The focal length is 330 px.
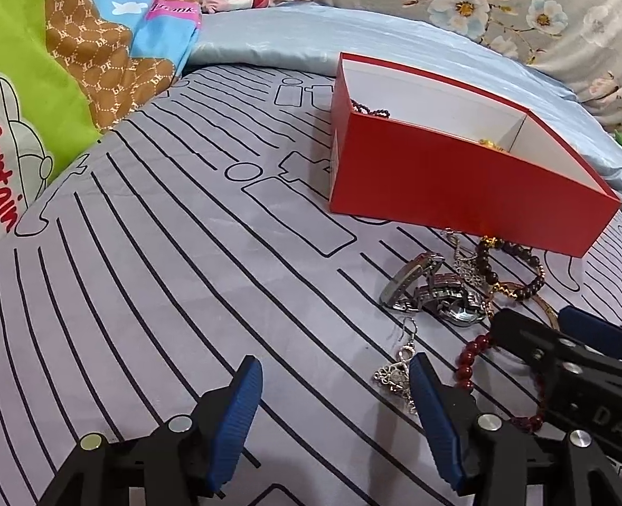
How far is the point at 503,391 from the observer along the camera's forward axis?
0.128 meters

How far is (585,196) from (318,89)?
12.50 inches

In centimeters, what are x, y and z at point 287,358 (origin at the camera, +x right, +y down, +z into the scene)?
(-1.0, 4.4, 13.1)

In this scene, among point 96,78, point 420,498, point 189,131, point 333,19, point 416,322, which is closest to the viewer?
point 420,498

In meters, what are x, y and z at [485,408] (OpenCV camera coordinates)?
(0.080, 0.071, 0.121)

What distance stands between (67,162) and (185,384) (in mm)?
232

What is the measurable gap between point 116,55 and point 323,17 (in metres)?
0.687

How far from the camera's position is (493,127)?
31.3 centimetres

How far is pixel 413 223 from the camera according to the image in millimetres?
200

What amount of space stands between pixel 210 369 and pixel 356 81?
0.293m

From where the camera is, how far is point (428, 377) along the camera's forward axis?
0.095 m

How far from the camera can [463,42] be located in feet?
2.814

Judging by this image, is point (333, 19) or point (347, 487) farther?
point (333, 19)

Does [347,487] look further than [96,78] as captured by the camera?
No

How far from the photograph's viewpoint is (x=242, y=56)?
389mm

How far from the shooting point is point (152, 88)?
34.2cm

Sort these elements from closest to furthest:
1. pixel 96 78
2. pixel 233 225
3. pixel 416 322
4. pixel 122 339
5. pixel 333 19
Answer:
1. pixel 122 339
2. pixel 416 322
3. pixel 233 225
4. pixel 96 78
5. pixel 333 19

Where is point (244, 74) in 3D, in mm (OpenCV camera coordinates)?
(-91, -239, 382)

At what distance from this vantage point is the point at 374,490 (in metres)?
0.095

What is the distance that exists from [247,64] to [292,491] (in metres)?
0.498

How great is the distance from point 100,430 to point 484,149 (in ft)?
0.748

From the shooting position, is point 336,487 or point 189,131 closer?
point 336,487

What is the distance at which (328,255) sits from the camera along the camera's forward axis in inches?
6.84
